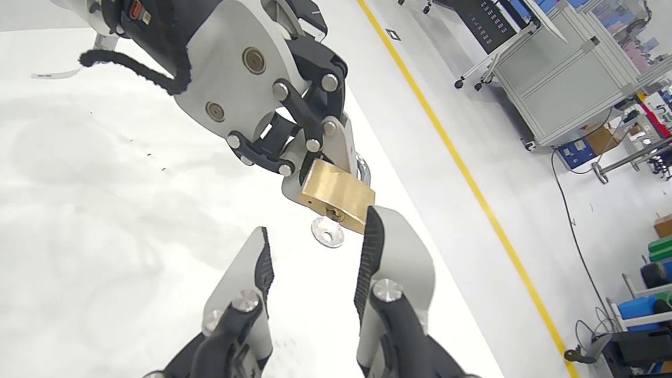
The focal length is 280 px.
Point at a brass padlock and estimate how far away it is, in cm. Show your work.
Pixel: (330, 191)
Opposite edges: (328, 217), (350, 173)
Span in pixels = √((350 − 328)² + (217 − 173)²) = 49 px
True span ≈ 2.9 cm
Depth = focal length × true span ÷ span in pixels = 280 × 2.9 ÷ 49 = 16.6 cm
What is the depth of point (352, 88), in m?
1.85
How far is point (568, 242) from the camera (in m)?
2.23
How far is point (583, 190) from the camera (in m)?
2.85
